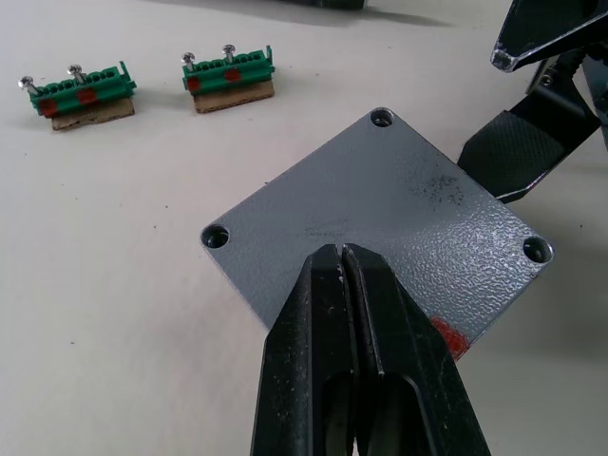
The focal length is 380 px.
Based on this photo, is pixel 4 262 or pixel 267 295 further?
pixel 4 262

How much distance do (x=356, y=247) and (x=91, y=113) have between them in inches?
6.70

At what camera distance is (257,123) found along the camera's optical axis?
0.662ft

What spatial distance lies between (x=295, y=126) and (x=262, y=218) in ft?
0.338

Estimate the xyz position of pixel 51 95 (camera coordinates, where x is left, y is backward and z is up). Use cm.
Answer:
(12.5, -18.3, 6.5)

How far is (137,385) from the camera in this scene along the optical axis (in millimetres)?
143

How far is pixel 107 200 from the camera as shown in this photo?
0.580 ft

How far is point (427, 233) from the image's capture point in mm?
110

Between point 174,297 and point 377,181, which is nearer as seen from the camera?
point 377,181

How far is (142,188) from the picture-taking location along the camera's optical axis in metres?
0.181

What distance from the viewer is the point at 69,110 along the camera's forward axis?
0.626 ft

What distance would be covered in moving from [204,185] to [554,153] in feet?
0.487

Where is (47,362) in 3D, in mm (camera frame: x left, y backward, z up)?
(101, -145, -54)

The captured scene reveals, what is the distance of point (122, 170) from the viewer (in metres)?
0.185

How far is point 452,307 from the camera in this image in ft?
0.322

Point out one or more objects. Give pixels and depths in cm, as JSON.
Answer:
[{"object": "lid", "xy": [380, 218], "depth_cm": 11.3}]

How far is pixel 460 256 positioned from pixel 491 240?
0.036ft

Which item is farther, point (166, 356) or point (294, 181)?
point (166, 356)
